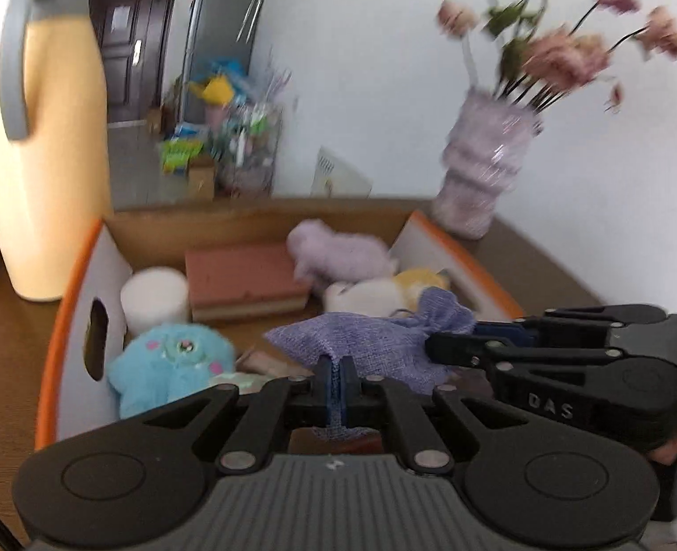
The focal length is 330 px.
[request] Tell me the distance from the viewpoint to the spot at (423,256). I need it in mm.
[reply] The spot at (423,256) sits about 337 millimetres away.
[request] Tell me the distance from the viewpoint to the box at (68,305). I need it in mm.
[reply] The box at (68,305) sits about 148 millimetres away.
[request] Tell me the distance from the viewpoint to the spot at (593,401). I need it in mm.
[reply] The spot at (593,401) sits about 75 millimetres away.
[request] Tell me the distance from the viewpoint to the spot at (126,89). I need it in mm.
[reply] The spot at (126,89) sits about 2968 millimetres away.
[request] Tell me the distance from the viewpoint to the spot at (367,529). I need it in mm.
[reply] The spot at (367,529) sits about 41 millimetres away.
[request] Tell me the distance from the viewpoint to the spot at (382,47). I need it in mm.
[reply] The spot at (382,47) sits about 950 millimetres away.
